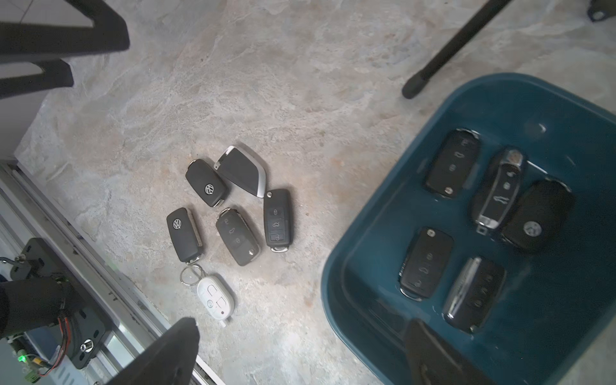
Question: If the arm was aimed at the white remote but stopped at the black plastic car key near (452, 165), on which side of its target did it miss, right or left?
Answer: right

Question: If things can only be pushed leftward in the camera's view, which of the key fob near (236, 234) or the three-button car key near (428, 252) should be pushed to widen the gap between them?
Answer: the key fob

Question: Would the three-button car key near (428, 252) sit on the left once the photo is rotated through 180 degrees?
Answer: yes

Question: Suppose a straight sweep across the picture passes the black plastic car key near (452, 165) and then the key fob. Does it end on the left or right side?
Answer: left

